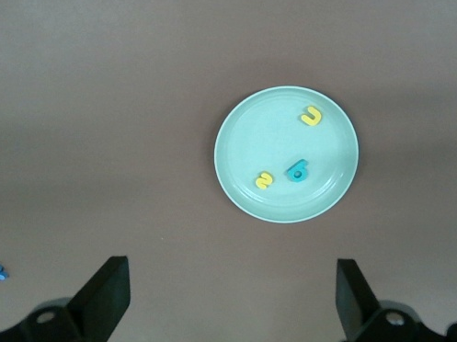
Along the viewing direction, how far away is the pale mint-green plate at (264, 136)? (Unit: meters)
The depth is 0.502 m.
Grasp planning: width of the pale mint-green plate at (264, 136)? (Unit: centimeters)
Looks like 19.7 cm.
